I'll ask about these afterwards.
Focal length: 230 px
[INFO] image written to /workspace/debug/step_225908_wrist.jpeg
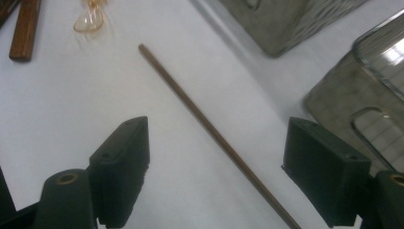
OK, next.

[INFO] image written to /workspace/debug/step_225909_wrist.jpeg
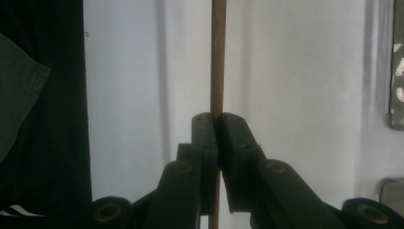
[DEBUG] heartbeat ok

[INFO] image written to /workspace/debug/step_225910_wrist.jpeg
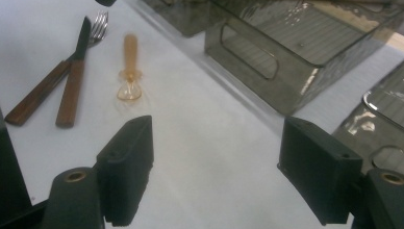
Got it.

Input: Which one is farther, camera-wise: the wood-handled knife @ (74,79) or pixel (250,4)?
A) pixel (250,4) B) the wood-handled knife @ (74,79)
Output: A
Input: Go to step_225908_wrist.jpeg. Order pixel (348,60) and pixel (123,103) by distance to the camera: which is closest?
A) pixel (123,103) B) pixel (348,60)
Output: B
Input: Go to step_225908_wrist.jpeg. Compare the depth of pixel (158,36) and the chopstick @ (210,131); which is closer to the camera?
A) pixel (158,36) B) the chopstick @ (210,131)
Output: B
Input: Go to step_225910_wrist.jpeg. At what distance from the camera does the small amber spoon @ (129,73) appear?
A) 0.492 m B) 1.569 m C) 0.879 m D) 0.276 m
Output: D
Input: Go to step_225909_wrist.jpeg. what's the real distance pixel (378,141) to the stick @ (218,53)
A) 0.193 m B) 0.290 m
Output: A
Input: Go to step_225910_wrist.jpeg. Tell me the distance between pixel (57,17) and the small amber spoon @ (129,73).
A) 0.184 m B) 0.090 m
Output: A
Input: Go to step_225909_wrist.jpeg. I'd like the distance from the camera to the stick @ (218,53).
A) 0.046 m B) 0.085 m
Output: B
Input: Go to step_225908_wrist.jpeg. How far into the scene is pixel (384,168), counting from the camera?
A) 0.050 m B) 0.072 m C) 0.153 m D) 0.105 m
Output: C
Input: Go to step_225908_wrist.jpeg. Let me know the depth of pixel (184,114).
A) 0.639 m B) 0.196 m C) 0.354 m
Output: B
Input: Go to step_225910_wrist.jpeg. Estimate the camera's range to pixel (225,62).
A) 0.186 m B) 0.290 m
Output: B
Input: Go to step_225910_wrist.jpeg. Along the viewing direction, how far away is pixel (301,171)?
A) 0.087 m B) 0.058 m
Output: A
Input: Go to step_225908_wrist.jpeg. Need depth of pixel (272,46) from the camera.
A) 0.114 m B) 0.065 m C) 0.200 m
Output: C
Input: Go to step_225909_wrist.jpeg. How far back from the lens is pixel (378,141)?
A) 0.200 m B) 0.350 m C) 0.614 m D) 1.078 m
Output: A
